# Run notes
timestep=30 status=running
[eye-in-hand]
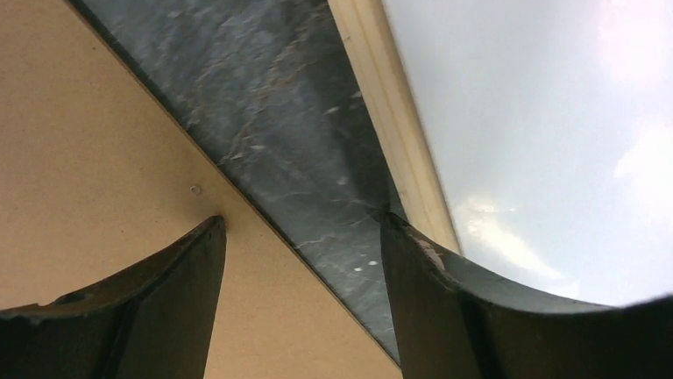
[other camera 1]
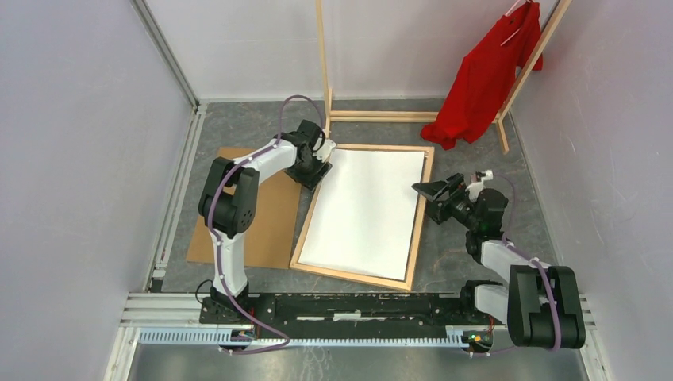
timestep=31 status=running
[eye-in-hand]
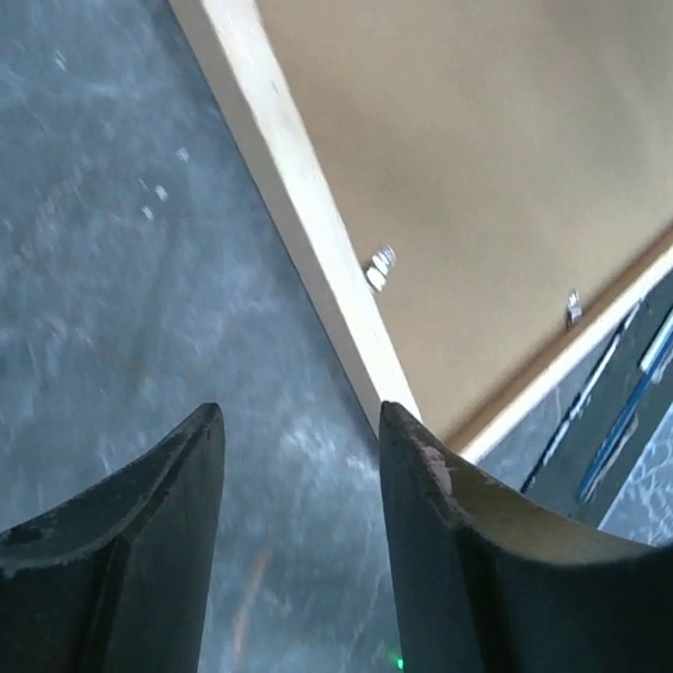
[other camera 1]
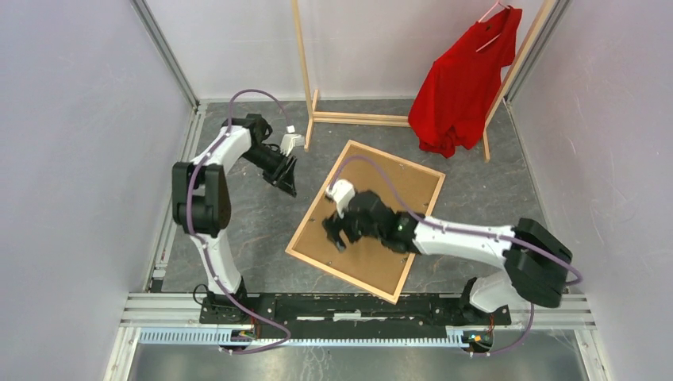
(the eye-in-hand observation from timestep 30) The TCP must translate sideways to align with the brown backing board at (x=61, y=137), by 85 millimeters to the left.
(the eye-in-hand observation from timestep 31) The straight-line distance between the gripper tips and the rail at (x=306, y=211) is 78 millimeters.
